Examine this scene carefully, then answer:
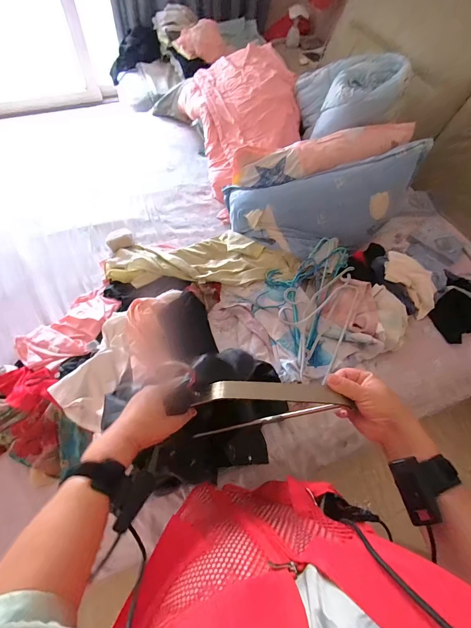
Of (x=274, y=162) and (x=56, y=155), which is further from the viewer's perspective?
(x=56, y=155)

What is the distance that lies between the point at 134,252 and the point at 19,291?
1.342 ft

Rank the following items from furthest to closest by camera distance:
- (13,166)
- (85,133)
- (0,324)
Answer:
(85,133), (13,166), (0,324)

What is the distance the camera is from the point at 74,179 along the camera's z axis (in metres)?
1.490

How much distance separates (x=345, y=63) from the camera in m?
1.295

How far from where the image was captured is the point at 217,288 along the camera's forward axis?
113.0cm

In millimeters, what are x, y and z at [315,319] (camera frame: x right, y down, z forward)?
(273, 17, 1080)

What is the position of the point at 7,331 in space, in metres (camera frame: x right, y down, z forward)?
(-0.726, 0.057, 1.009)

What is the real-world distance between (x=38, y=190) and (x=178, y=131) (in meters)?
0.781

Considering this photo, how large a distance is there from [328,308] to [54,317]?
91.8cm

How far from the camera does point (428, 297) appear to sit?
1166 mm

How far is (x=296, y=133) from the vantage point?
1.406 m

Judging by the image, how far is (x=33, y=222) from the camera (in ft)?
4.090

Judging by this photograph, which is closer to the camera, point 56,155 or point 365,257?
point 365,257

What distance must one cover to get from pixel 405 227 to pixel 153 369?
1196 millimetres

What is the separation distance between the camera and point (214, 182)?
1339 mm

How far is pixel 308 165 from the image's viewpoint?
1.158m

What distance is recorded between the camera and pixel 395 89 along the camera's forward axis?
3.785 ft

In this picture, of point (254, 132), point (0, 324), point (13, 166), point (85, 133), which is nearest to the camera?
point (0, 324)

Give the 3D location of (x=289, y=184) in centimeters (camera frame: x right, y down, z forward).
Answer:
(19.2, -45.6, 111.8)

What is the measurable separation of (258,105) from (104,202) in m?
0.784

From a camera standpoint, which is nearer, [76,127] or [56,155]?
[56,155]

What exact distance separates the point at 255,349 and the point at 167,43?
219.0 cm
